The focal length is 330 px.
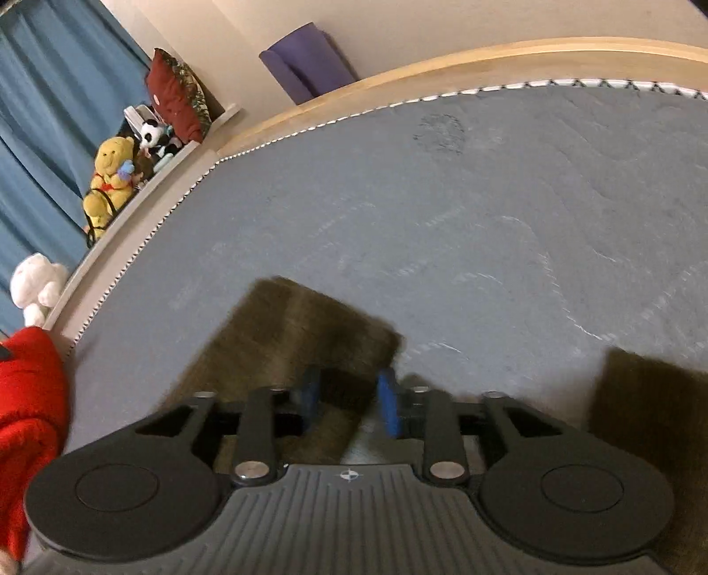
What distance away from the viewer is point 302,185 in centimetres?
46.6

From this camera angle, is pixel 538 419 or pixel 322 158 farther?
pixel 322 158

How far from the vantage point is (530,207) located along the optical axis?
8.59 inches

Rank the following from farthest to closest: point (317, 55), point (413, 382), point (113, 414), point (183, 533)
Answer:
point (317, 55) → point (113, 414) → point (413, 382) → point (183, 533)

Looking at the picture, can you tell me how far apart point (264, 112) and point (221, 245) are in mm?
819

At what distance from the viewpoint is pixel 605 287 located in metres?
0.152

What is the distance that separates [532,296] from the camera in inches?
7.04

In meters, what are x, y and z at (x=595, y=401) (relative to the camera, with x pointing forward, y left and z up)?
(0.124, -0.120, -0.051)

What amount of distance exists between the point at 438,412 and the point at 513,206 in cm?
20.4

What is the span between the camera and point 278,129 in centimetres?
71.3

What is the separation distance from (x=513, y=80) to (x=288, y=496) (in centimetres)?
47.0

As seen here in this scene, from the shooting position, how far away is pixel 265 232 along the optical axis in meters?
0.436

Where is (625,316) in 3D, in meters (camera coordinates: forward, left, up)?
(0.136, -0.151, -0.011)

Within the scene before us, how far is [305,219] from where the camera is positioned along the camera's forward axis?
39.3cm

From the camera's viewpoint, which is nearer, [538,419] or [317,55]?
[538,419]

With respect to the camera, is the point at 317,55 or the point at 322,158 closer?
the point at 322,158

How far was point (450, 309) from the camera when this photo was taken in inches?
8.17

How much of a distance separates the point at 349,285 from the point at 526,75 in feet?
1.138

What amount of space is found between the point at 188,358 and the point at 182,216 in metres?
0.632

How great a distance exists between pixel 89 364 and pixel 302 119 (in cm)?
79.7

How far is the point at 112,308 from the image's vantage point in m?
0.759

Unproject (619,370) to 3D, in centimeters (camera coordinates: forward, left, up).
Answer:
(12.4, -13.6, -3.8)

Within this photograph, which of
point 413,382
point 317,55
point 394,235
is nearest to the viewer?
point 413,382
